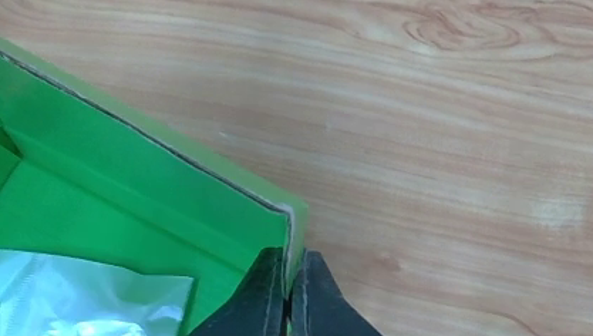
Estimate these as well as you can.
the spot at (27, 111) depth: 18.6 centimetres
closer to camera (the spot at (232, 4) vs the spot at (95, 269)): the spot at (95, 269)
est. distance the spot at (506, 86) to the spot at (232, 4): 11.8 centimetres
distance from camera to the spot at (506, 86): 24.4 centimetres
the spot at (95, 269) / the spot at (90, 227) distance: 1.8 centimetres
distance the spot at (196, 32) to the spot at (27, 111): 9.3 centimetres
